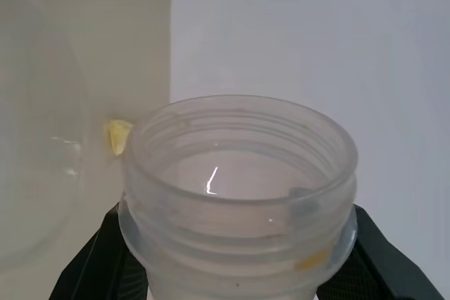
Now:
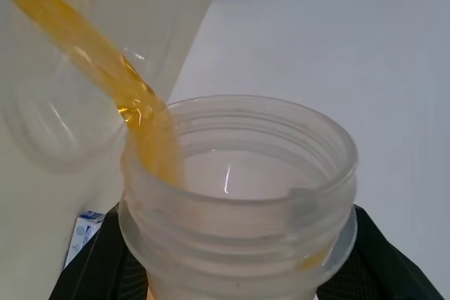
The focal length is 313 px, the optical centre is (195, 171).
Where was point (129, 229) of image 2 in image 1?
on the gripper
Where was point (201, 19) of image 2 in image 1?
[169, 0]
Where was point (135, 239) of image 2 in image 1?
on the gripper
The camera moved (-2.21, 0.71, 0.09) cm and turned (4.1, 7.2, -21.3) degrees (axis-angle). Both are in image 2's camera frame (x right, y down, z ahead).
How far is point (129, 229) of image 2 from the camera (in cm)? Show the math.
Same point in image 1: it moves with the camera, so can't triangulate
Depth ≈ 6.9 cm
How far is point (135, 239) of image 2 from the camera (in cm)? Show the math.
Same point in image 1: it moves with the camera, so can't triangulate
Depth ≈ 6.9 cm
